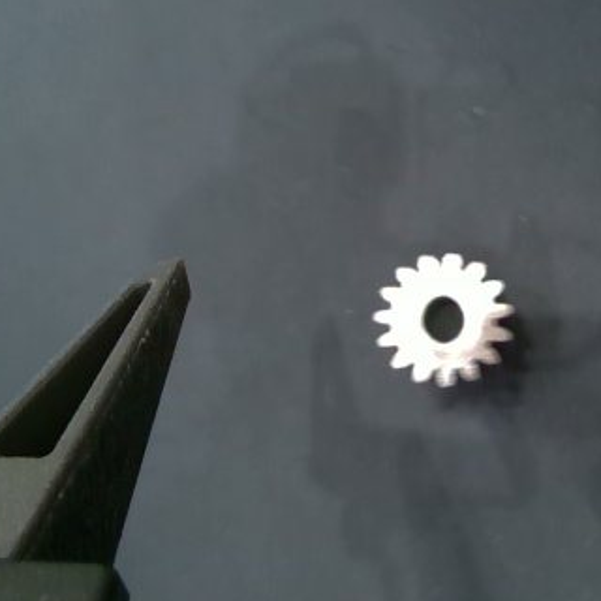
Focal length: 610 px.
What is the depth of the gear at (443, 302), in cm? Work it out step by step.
Actual size ~ 4.2 cm
Opposite edges: (443, 256), (443, 385)
Size in the image = 385 - 256 = 129 px
Depth = focal length * actual size / size in the image = 610 * 4.2 / 129 = 19.9 cm
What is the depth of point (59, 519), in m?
0.071
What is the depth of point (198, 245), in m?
0.236
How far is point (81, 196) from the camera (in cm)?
24.7
